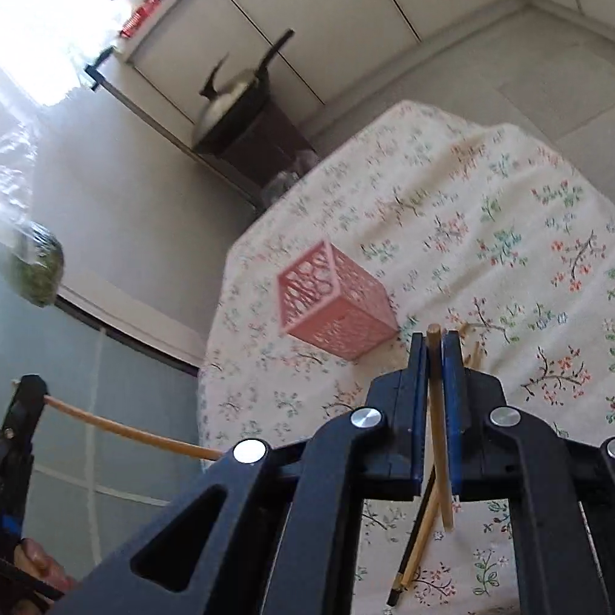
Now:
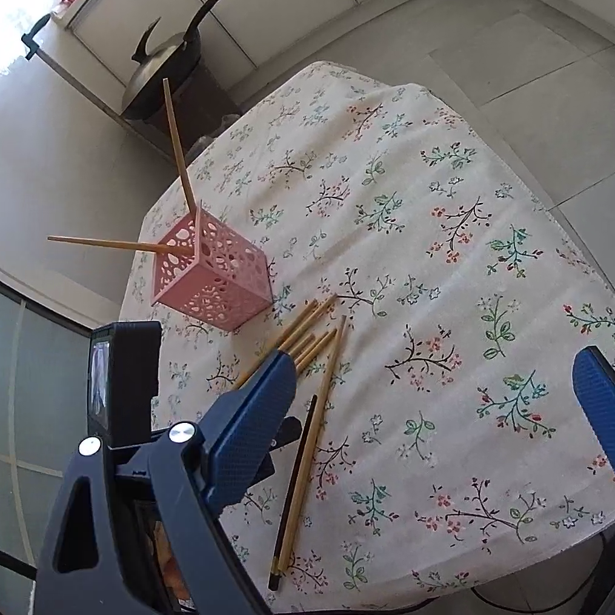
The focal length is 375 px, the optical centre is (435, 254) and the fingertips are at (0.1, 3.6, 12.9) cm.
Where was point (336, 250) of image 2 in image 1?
[461, 283]
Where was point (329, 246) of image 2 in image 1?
[454, 279]
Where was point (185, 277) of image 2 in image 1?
[321, 309]
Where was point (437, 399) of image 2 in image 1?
[569, 410]
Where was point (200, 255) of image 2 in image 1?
[337, 287]
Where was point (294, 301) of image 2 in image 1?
[421, 330]
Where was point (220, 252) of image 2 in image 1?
[351, 285]
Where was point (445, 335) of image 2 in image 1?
[575, 355]
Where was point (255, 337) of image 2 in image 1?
[380, 366]
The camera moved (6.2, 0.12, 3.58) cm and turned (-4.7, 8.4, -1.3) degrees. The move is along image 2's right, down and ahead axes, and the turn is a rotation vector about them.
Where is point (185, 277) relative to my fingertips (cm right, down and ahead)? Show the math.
Same point in image 1: (321, 309)
Lens distortion: too large to triangulate
Depth by eye ~ 25.3 cm
Right of the camera ~ -20.3 cm
Down from the camera ~ 1.9 cm
Offset = (right, down, depth) - fingertips = (-20.3, 1.9, 25.3) - (0.1, 3.6, 12.9) = (-20.4, -1.7, 12.4) cm
Between the fingers? no
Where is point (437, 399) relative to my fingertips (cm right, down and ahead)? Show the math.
Same point in image 1: (569, 410)
Lens distortion: too large to triangulate
Depth by eye ~ 24.7 cm
Right of the camera ~ 0.1 cm
Down from the camera ~ 10.1 cm
Offset = (right, down, depth) - fingertips = (0.1, 10.1, 24.7) - (0.1, 3.6, 12.9) = (0.0, 6.5, 11.8) cm
Between the fingers? no
